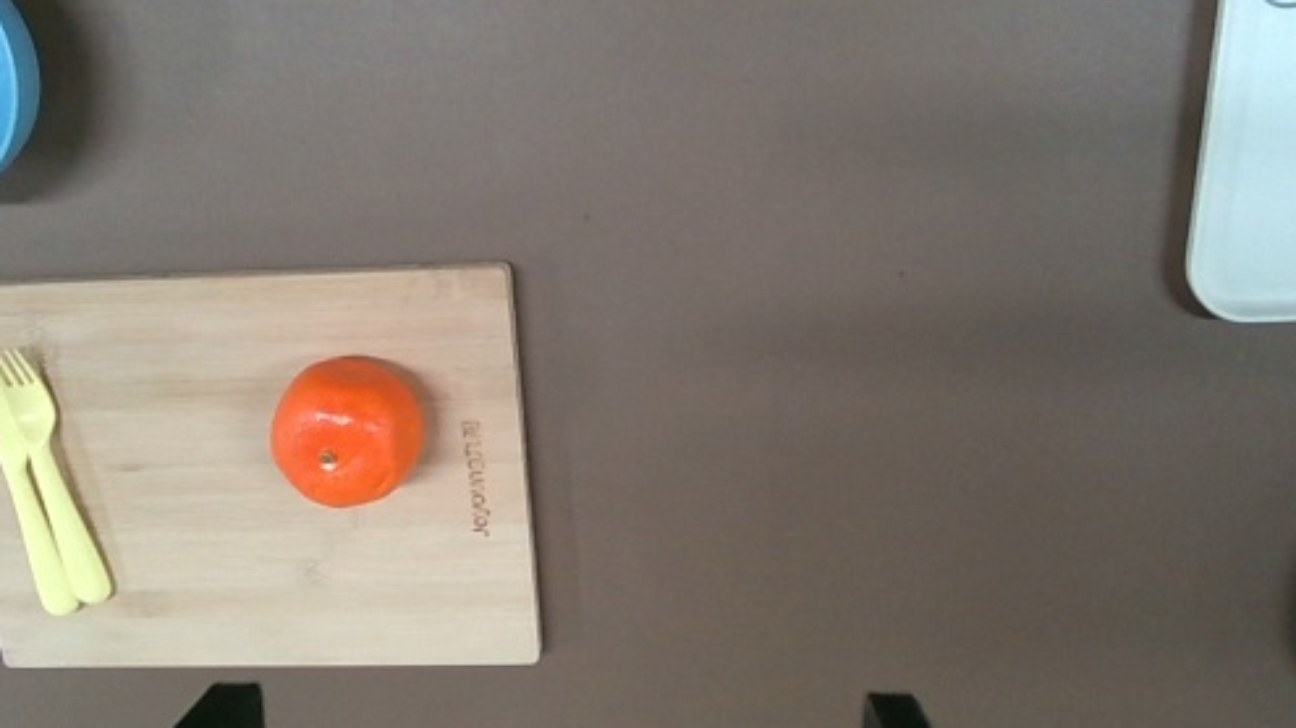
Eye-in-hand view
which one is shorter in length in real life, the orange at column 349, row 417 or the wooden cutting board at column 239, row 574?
orange

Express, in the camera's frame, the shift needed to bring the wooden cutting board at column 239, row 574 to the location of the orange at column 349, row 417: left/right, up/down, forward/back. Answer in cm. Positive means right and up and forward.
(9.0, 9.7, -9.3)

